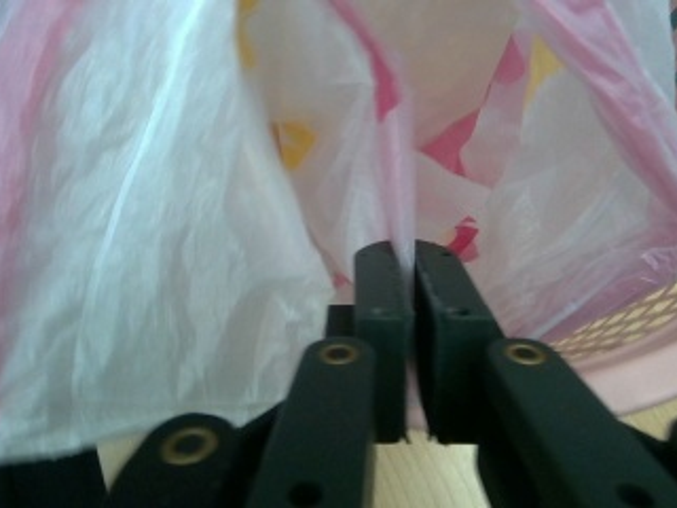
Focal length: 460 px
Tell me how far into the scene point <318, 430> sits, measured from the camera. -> About 6 cm.
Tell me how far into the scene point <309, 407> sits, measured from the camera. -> About 7 cm.
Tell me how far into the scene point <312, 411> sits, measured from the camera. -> About 7 cm.
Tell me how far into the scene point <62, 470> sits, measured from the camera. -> About 35 cm.
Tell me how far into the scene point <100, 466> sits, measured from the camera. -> About 35 cm.
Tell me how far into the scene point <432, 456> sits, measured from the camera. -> About 34 cm.
